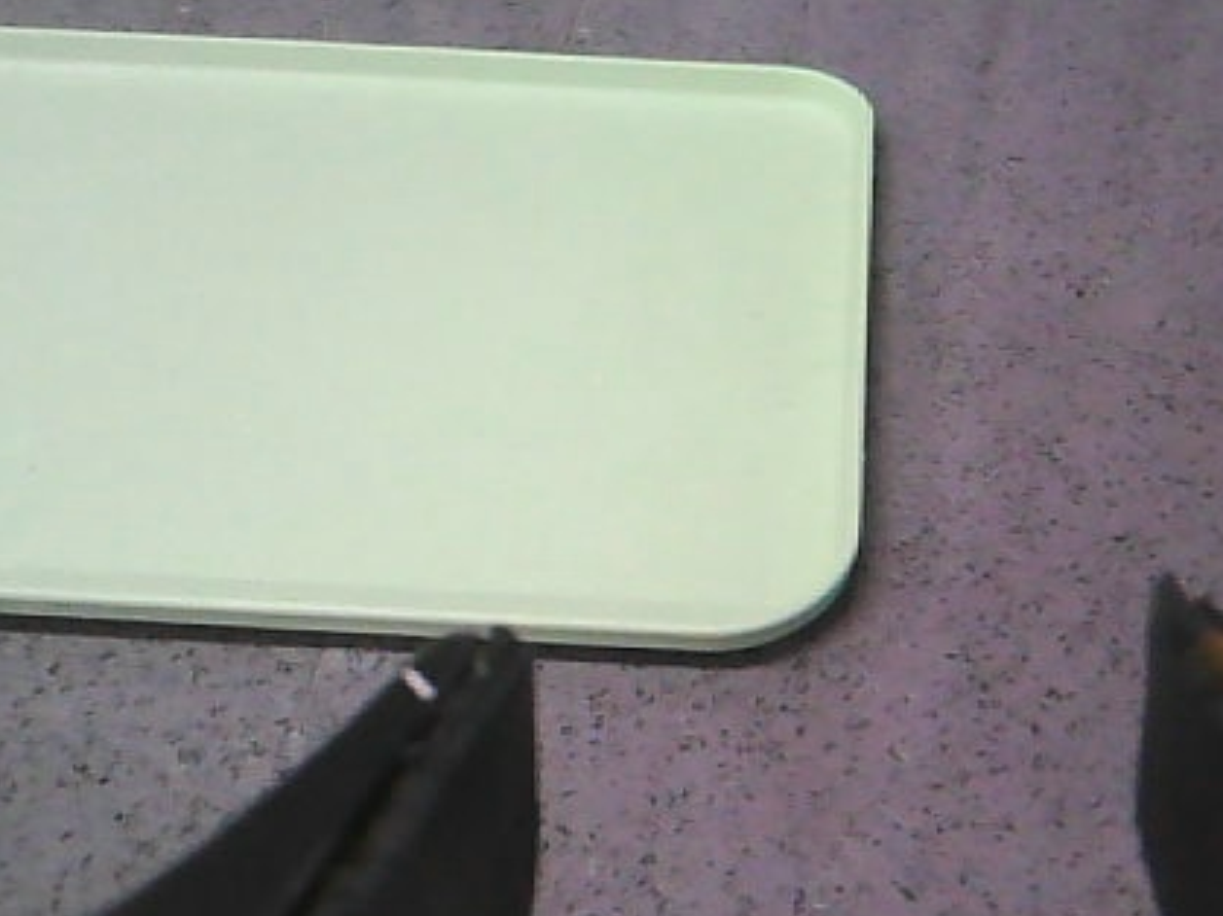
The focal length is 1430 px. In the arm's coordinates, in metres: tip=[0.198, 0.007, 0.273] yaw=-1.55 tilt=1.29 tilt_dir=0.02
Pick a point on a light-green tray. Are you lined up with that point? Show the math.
Light-green tray: pixel (342, 339)
Where the gripper would land, going straight down: below the image
Gap right in the image ≈ -0.137 m
Gap up in the image ≈ 0.253 m
Image right, in the arm's axes = (cos(yaw), sin(yaw)) = (cos(-1.55), sin(-1.55)) = (0.021, -1.000)
Image up, in the arm's axes = (-sin(yaw), cos(yaw)) = (1.000, 0.021)
Move = gap right × image right + gap up × image up = -0.137 × (0.021, -1.000) + 0.253 × (1.000, 0.021) = (0.250, 0.142) m
Target = tip + move = (0.198, 0.007) + (0.250, 0.142) = (0.448, 0.149) m
Length of the move = √(0.250² + 0.142²) = 0.288 m
Lined up (within 0.02 m)? 0.288 ≥ 0.02, so no
